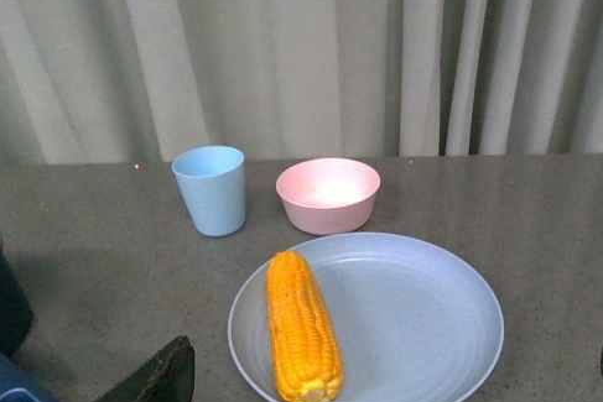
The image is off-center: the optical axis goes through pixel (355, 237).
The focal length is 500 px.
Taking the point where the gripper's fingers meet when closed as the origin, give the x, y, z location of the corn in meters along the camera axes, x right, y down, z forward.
-0.041, 0.061, 0.239
